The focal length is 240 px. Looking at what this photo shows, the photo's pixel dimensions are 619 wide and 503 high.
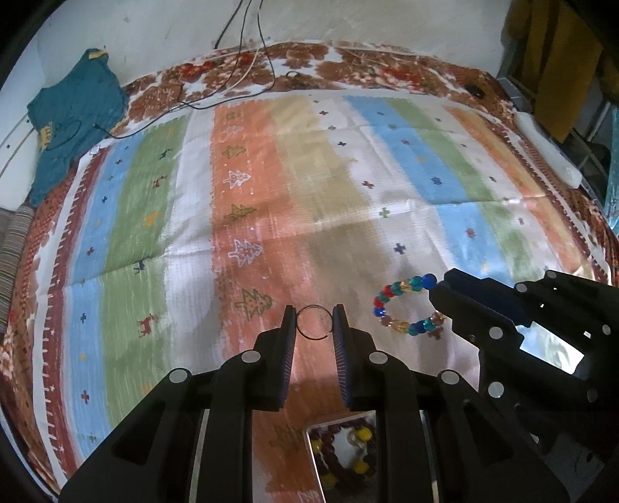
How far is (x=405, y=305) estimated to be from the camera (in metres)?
0.259

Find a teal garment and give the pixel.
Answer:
(74, 116)

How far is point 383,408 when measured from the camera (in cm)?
5.7

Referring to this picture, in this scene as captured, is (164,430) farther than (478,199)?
No

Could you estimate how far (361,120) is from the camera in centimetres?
44.3

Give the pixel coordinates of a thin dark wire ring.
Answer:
(314, 308)

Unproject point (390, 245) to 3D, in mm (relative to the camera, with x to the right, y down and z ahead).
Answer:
(98, -12, 295)

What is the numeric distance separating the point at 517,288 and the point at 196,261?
303 millimetres

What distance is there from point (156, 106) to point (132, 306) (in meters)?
0.584

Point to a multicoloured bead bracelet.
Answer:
(391, 305)

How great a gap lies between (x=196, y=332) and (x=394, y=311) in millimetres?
221

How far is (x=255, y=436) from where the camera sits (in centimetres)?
17.3

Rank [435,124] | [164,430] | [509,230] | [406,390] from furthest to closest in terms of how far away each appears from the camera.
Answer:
1. [435,124]
2. [509,230]
3. [406,390]
4. [164,430]

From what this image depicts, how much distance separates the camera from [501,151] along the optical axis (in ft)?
1.593

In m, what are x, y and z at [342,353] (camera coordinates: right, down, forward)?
(0.011, 0.037, 0.084)

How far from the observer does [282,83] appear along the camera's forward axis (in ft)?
1.711

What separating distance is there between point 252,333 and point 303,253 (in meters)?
0.111

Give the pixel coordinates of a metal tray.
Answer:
(310, 437)

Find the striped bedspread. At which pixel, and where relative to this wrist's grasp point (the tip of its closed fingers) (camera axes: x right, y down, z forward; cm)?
(270, 194), offset (-6.1, -12.2, 19.6)

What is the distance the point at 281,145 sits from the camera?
38.0 cm

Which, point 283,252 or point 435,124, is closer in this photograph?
point 283,252

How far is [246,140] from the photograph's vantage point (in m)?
0.382
